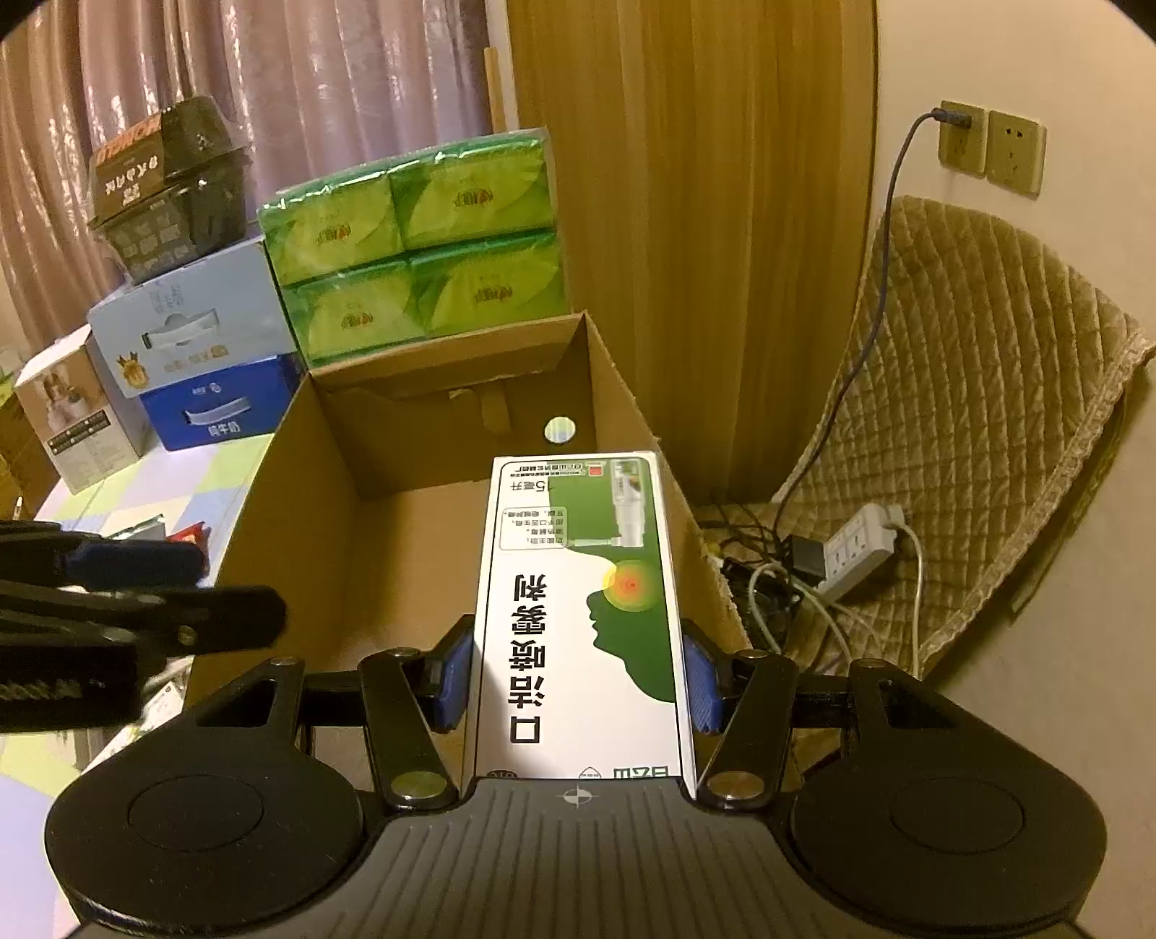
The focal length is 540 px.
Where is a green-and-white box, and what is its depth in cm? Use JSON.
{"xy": [579, 680], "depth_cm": 12.0}
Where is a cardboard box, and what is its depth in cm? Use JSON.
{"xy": [214, 314], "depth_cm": 44.1}
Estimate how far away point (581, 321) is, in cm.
36.9
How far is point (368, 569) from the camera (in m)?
0.382
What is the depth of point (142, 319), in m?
0.425
